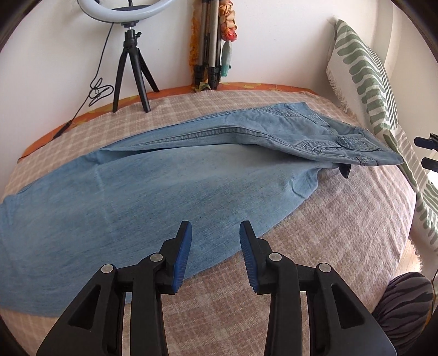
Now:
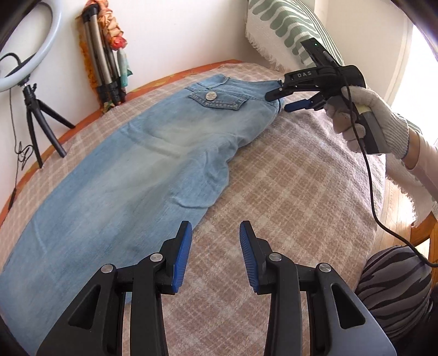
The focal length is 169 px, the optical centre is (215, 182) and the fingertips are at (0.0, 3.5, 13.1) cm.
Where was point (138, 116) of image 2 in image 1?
[239, 107]
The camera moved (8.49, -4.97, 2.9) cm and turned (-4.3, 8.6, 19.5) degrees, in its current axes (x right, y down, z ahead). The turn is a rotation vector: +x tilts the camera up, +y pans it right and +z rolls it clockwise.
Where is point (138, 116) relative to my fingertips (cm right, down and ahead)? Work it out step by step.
Same point in image 1: (239, 107)
Lens distortion: too large to triangulate
Depth ~ 26.3 cm
Right of the camera ~ -14.0 cm
Down from the camera ~ -11.9 cm
Offset = (right, down, depth) - fingertips = (-14.0, -11.9, 26.3) - (0.0, 3.5, 13.1) = (-14.0, -15.4, 13.2) cm
Would the fingertips close on that exact spot? no
